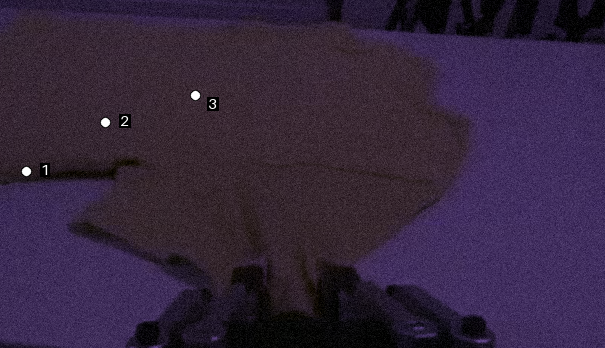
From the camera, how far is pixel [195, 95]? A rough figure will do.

41 cm

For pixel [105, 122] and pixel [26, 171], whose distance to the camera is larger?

pixel [105, 122]

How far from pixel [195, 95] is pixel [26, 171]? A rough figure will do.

16 cm

